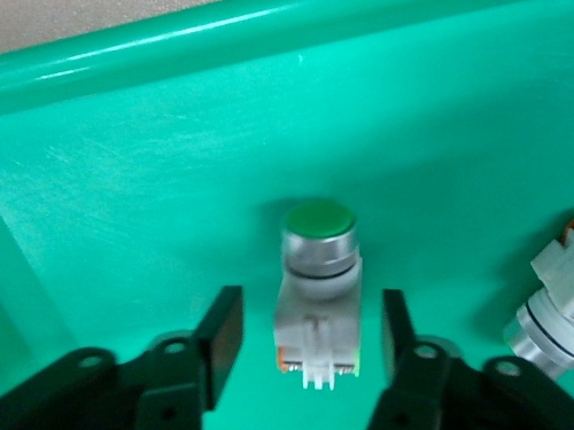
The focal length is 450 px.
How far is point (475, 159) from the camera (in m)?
0.16
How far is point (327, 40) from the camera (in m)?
0.15
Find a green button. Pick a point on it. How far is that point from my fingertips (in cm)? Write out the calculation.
Where the fingertips would meet: at (311, 328), depth ≈ 16.4 cm
Green button: at (318, 287), depth ≈ 15.1 cm
Ahead = object depth - fingertip depth = 15.1 - 16.4 = -1.3 cm
Right of the fingertips ≈ 0.3 cm
Down from the fingertips ≈ -1.9 cm
Distance = sqrt(ahead^2 + right^2 + down^2) = sqrt((-1.3)^2 + 0.3^2 + (-1.9)^2) = 2.3 cm
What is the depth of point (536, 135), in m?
0.16
